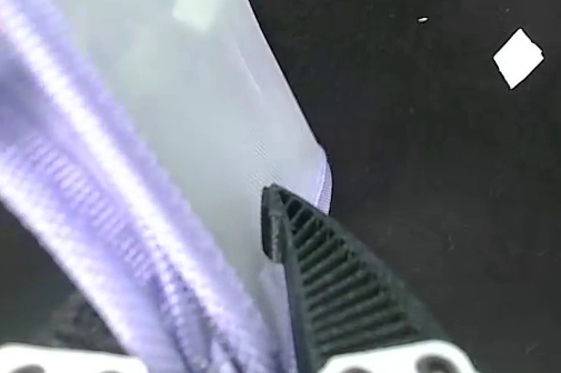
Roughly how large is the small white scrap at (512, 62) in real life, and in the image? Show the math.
Real size ≈ 2.3 cm
Edge pixels: (502, 73), (532, 43)
Size in pixels = √((532 - 502)² + (73 - 43)²) = 42 px
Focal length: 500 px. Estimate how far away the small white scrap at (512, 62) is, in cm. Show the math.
Depth = focal length · real size / size in pixels = 500 · 2.3 / 42 = 27.4 cm
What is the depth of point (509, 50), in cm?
27.1
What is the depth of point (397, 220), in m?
0.277
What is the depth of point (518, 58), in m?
0.272
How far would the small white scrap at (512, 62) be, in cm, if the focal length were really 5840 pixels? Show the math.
Depth = focal length · real size / size in pixels = 5840 · 2.3 / 42 = 319.8 cm
